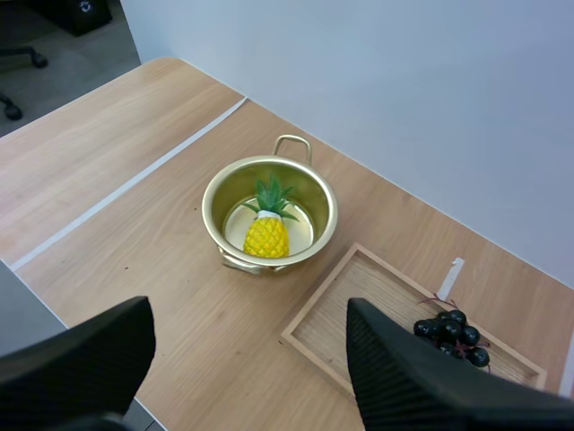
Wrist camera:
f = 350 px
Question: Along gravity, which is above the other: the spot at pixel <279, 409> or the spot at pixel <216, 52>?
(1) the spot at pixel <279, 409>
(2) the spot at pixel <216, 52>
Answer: (2)

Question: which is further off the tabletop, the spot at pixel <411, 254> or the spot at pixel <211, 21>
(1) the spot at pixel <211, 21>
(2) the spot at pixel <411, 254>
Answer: (1)

